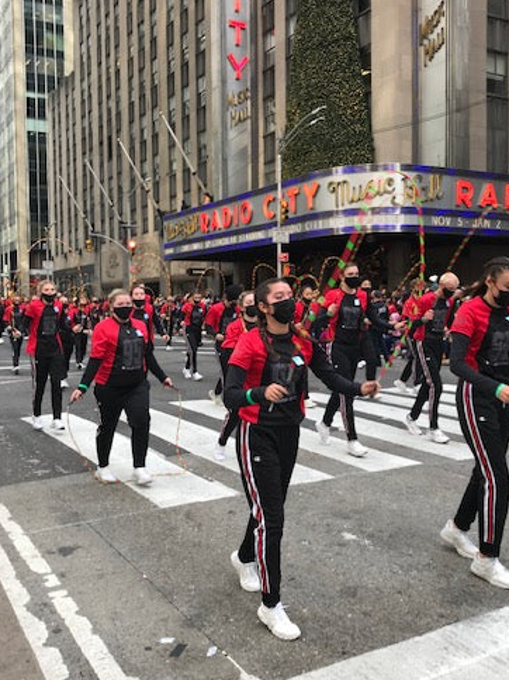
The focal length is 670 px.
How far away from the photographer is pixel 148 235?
48292mm

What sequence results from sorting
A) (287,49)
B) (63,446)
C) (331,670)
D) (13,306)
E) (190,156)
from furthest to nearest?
(190,156) → (287,49) → (13,306) → (63,446) → (331,670)

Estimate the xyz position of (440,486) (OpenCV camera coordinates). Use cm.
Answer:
(176, 138, 629)

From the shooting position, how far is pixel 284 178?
32039mm

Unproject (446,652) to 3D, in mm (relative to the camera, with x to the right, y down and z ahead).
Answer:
(962, 1564, 3334)

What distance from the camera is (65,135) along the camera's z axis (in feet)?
233

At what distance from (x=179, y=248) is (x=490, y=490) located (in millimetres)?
35012

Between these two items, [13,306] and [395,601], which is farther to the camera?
[13,306]

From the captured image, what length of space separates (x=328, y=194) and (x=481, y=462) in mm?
23598

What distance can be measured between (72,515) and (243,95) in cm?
3364

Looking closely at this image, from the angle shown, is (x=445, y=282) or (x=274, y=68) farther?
(x=274, y=68)

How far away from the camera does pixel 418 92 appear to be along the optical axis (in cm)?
2789

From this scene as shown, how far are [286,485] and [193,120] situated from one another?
4027cm

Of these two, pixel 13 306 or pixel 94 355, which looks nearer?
pixel 94 355

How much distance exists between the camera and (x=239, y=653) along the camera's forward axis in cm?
335

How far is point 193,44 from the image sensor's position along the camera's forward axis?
1632 inches

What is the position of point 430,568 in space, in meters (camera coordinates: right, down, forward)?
(1.16, 1.50, 4.39)

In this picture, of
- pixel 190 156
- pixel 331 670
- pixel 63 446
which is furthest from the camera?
pixel 190 156

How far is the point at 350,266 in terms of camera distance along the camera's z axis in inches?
334

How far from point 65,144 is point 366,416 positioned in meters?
68.2

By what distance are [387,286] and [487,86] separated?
931 centimetres

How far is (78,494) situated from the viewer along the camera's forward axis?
6.22m

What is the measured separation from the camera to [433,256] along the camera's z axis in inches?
1208
